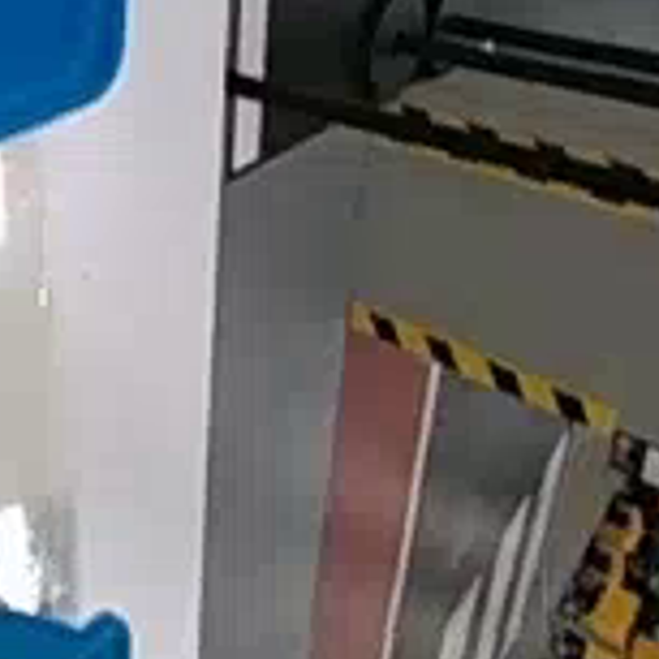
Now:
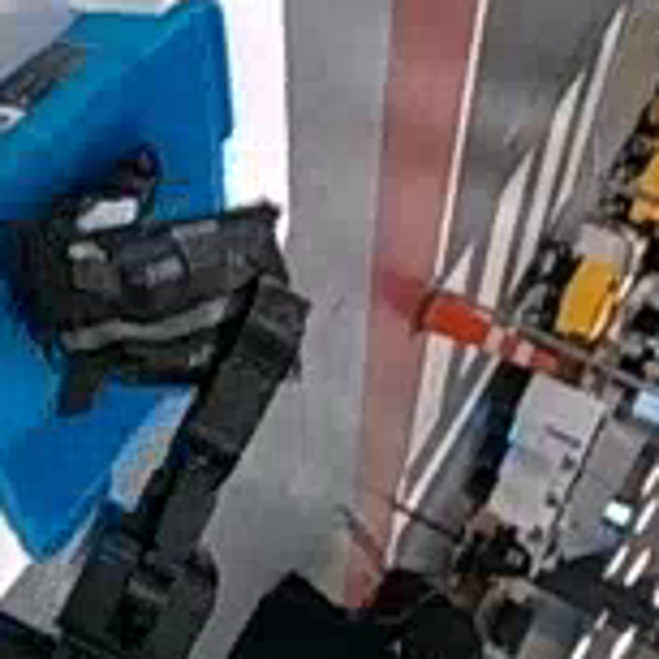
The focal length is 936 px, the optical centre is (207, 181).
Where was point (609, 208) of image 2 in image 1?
[561, 649]
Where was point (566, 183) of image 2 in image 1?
[514, 617]
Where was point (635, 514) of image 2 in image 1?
out of view
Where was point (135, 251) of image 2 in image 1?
out of view
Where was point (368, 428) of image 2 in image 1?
out of view
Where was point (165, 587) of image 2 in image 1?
out of view
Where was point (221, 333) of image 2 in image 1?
out of view
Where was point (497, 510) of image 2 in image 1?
out of view
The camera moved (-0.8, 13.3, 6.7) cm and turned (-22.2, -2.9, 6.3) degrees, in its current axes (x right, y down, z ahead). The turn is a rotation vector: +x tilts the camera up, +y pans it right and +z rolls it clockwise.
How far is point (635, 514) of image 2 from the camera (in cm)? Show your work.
Same point in image 1: out of view, so can't triangulate
Depth ≈ 779.7 cm
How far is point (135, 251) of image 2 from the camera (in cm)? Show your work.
Same point in image 1: out of view, so can't triangulate
Depth ≈ 42.7 cm
